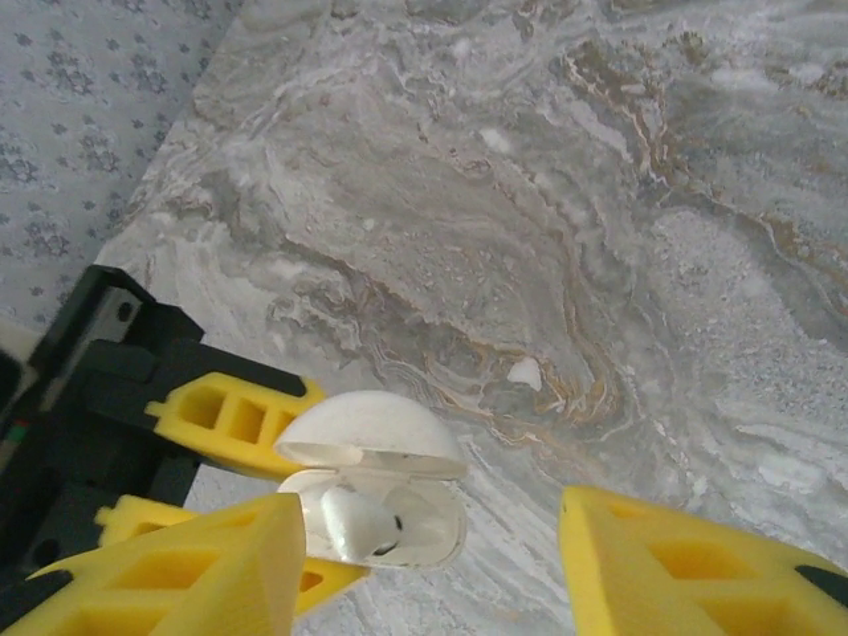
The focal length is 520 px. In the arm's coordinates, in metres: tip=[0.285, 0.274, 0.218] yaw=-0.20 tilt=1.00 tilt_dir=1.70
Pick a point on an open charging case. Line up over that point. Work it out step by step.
Open charging case: pixel (378, 444)
Spot straight below the gripper: (612, 551)
Offset right in the picture: about -0.022 m
Offset up in the picture: about 0.018 m
Picture right, in the arm's axes = (cos(yaw), sin(yaw)) = (cos(-0.20), sin(-0.20)) = (0.980, -0.199)
Picture up, in the arm's axes = (-sin(yaw), cos(yaw)) = (0.199, 0.980)
Move = offset right * picture right + offset up * picture up = -0.022 * (0.980, -0.199) + 0.018 * (0.199, 0.980) = (-0.018, 0.022) m
Target = tip + move = (0.285, 0.274) + (-0.018, 0.022) = (0.267, 0.296) m
Length of the move = sqrt((-0.018)^2 + 0.022^2) = 0.028 m
Lined up to begin with (within 0.02 m)? 0.028 >= 0.02, so no
